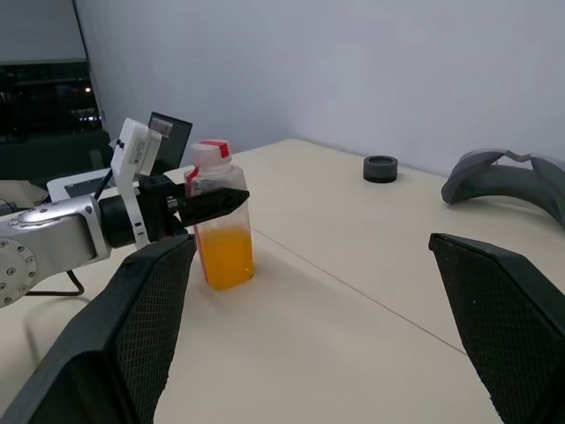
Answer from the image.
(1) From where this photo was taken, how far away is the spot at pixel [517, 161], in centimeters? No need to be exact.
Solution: 48 centimeters
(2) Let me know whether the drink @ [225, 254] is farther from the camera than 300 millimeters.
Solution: yes
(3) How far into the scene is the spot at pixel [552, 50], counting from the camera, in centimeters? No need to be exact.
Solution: 50 centimeters
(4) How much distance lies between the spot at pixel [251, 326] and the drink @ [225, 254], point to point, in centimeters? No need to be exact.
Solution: 8 centimeters
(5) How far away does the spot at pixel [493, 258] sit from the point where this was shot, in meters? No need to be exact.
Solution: 0.08 meters
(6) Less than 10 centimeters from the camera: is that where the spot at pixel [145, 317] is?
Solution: yes
